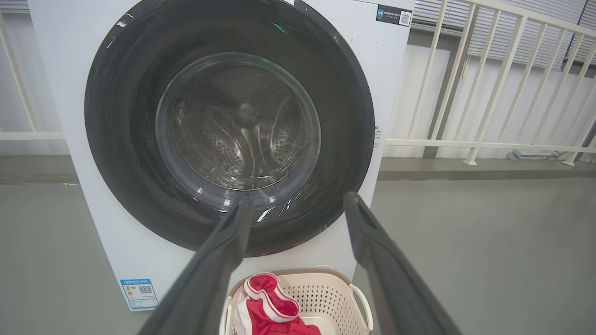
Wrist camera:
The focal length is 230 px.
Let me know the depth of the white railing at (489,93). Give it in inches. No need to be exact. 58 inches.
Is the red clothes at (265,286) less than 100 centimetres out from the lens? Yep.
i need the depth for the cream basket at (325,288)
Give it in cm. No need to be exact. 56 centimetres.
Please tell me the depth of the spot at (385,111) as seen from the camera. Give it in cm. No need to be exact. 45 centimetres.
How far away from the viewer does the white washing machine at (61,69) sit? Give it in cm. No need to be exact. 33 centimetres.
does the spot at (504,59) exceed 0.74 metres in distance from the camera Yep.
